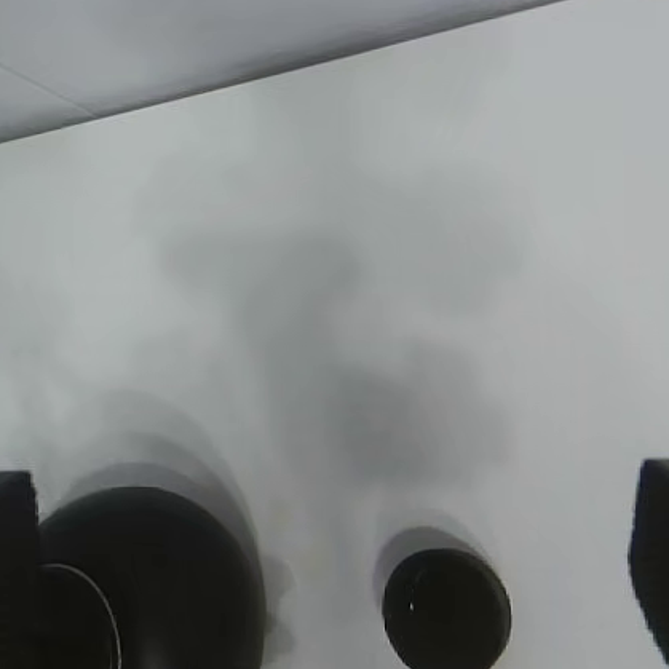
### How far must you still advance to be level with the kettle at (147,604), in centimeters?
Close to 15.5 centimeters.

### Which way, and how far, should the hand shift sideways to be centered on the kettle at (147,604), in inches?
It's 2.5 inches left.

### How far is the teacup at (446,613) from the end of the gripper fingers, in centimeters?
23.8 centimeters.

